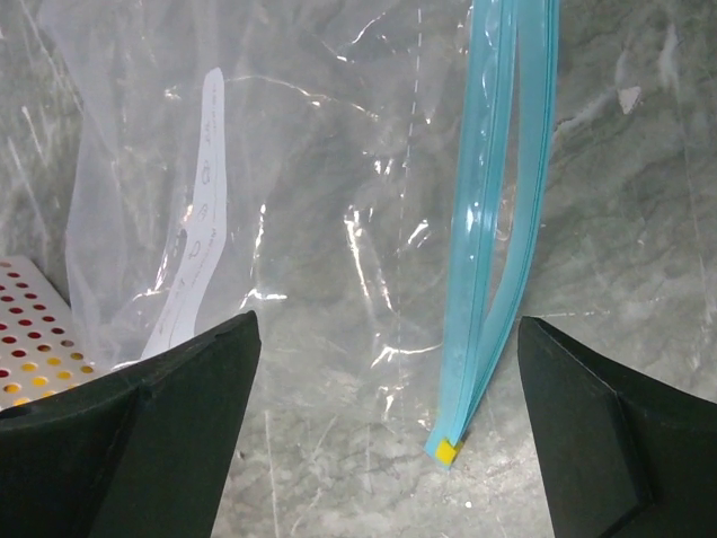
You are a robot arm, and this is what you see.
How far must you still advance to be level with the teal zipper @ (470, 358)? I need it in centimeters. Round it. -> The forward distance from the fingertips along the gripper's axis to the teal zipper @ (470, 358) is 3cm.
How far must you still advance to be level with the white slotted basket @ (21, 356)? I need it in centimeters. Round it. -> The forward distance from the fingertips along the gripper's axis to the white slotted basket @ (21, 356) is 9cm.
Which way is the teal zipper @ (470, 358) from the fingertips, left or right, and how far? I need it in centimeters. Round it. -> Measured sideways from the fingers, the position of the teal zipper @ (470, 358) is 3cm right.
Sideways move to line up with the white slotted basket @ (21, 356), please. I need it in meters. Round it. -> Centering the tool tip on the white slotted basket @ (21, 356) calls for a sideways translation of 0.27m left.
